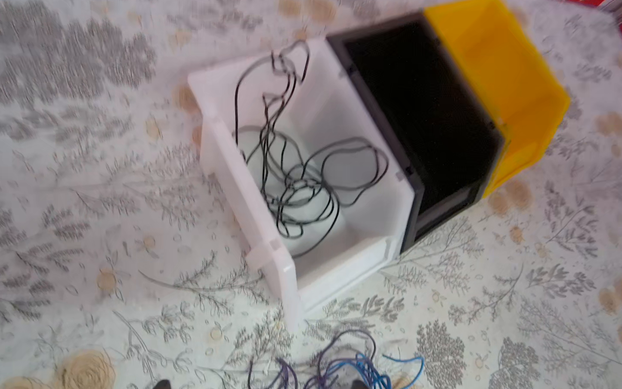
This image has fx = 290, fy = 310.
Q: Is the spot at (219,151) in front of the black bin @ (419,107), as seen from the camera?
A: yes
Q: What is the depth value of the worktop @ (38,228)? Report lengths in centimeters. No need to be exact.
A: About 19 cm.
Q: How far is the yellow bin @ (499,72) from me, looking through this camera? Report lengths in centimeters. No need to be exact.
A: It's about 39 cm away.
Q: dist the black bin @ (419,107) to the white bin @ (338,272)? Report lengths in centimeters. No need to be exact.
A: Best guess: 20 cm.
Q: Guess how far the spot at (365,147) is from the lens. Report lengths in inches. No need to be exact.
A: I'd estimate 10 in.
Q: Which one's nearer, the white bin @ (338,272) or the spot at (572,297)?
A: The closer one is the white bin @ (338,272).
